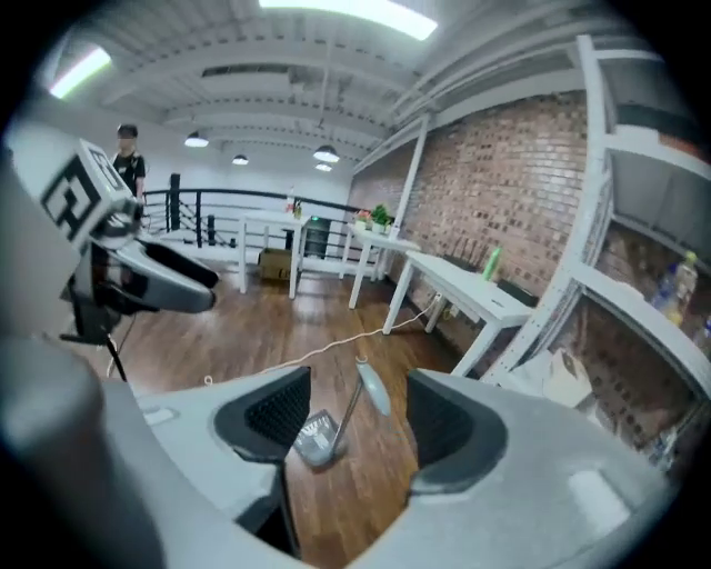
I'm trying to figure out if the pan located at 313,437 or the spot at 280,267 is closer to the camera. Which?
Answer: The pan located at 313,437
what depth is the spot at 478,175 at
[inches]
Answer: 45.7in
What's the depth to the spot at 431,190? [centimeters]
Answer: 179.9cm
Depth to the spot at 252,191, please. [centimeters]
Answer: 174.6cm
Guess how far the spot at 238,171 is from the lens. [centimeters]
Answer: 434.6cm
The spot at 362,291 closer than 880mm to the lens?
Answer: No
